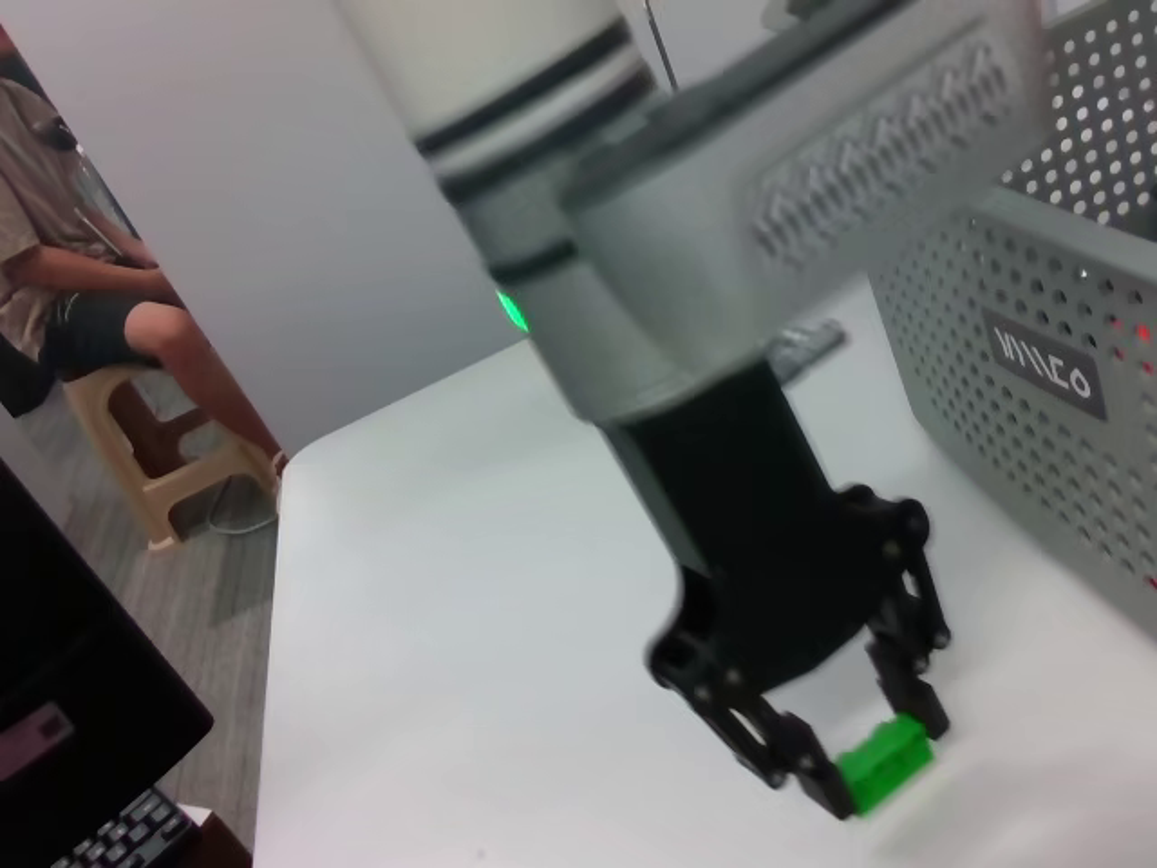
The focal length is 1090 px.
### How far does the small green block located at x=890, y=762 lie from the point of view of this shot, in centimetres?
32.1 centimetres

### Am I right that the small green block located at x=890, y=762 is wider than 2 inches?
nope

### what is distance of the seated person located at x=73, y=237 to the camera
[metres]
2.193 metres

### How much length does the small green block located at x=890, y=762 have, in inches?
1.1 inches

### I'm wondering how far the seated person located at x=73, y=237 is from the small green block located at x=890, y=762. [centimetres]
223.2 centimetres

